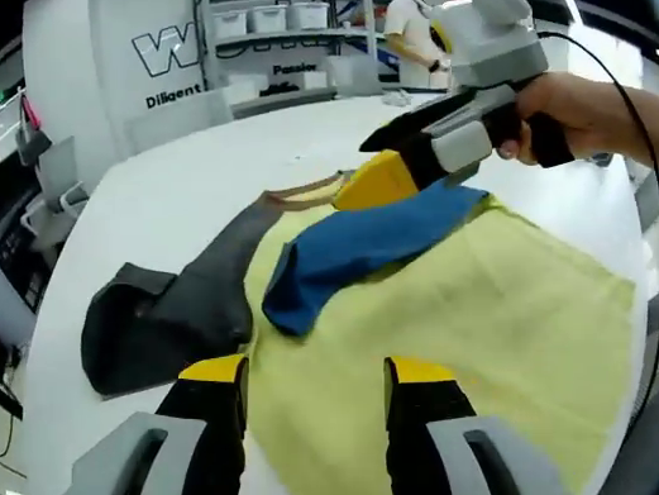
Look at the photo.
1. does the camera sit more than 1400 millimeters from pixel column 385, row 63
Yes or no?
Yes.
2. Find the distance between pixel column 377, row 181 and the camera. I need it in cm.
14.2
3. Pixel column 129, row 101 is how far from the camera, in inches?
62.7
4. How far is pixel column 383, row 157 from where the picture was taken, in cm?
13.9
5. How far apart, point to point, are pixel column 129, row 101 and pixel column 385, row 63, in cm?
291.3
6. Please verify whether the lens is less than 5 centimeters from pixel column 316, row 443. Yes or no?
No.
